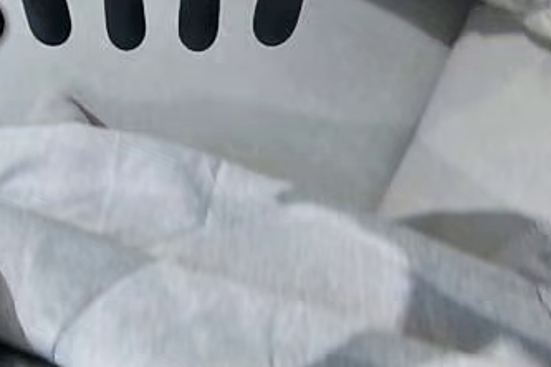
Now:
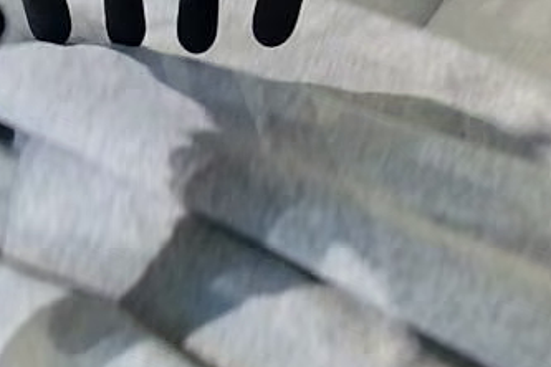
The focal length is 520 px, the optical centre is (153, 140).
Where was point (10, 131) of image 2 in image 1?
out of view
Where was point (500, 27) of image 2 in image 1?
[460, 174]
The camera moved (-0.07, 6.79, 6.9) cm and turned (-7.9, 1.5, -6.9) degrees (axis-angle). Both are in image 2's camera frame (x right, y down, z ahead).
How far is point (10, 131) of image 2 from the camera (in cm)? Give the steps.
Match in image 1: out of view, so can't triangulate
Estimated depth ≈ 16.4 cm
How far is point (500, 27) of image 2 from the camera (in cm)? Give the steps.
Match in image 1: (460, 174)
Lens distortion: small
Without the rotation = (460, 174) rotated by (7.9, -1.5, 6.9) degrees = (439, 138)
Shift in y = 138 − 27 = 111 px
Pixels from centre = 138 − 140 = -2 px
Depth = (focal length × move down − pixels from centre × move ahead) ÷ shift = (520 × 6.79 − (-2) × 6.9) ÷ 111 = (3530.8 − (-13.8)) ÷ 111 = 3544.6 ÷ 111 = 31.9 cm
